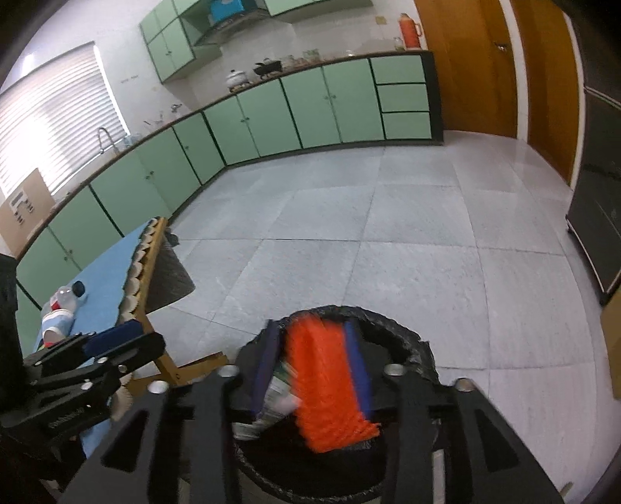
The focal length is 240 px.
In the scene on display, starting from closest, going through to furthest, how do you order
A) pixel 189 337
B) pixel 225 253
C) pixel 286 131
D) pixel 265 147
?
pixel 189 337 < pixel 225 253 < pixel 286 131 < pixel 265 147

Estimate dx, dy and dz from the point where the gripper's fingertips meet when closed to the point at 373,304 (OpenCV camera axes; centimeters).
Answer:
(20.3, 9.4, 61.8)

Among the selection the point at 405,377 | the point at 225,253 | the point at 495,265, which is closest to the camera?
the point at 405,377

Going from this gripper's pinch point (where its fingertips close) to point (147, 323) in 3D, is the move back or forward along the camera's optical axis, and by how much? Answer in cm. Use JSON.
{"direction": "forward", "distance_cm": 15.7}

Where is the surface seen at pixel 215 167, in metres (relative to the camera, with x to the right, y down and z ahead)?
(-0.992, -1.009, 2.204)

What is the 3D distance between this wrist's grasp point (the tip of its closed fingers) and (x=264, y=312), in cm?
74.6

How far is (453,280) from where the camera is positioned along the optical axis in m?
0.71

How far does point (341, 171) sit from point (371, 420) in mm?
1592

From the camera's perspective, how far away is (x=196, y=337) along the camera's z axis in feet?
2.73

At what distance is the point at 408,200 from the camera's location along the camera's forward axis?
109.3 centimetres

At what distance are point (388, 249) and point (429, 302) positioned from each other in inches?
11.21

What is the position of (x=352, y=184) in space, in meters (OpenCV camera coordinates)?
(0.246, -0.471, 1.335)

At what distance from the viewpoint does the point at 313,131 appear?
178.8cm

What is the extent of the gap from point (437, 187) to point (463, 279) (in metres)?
0.65

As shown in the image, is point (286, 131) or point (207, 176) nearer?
point (286, 131)

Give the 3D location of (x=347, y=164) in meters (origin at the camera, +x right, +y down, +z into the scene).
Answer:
(0.259, -0.701, 1.566)

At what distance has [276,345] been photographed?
0.313 feet

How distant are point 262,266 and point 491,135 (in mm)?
2393

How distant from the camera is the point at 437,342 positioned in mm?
590

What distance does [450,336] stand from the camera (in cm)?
58.7

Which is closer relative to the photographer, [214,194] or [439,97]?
[439,97]

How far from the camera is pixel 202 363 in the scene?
1.907 feet

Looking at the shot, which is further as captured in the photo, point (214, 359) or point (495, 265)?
point (495, 265)

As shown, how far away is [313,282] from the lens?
0.89 m

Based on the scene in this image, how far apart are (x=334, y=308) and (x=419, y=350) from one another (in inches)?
6.49

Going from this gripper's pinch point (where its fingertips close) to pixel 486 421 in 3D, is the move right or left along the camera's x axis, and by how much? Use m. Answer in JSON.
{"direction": "right", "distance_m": 0.051}

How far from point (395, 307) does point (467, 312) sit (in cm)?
24.3
